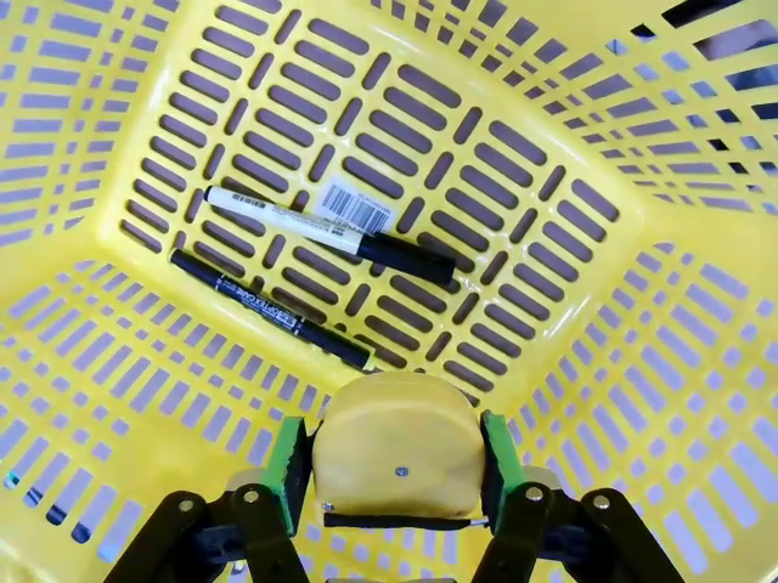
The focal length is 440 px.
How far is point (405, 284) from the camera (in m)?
0.240
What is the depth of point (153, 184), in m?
0.225
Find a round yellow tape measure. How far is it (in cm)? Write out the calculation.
Pixel: (395, 450)
Edges: (314, 441), (483, 446)
Apparent size = sqrt((483 - 314)^2 + (446 - 441)^2) = 169 px
Physical size ≈ 4.9 cm
Depth = focal length * physical size / apparent size = 440 * 4.9 / 169 = 12.8 cm
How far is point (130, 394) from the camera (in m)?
0.175
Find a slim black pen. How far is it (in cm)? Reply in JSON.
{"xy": [268, 306], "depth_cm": 23.8}
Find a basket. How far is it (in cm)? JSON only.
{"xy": [631, 281], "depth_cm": 20.9}
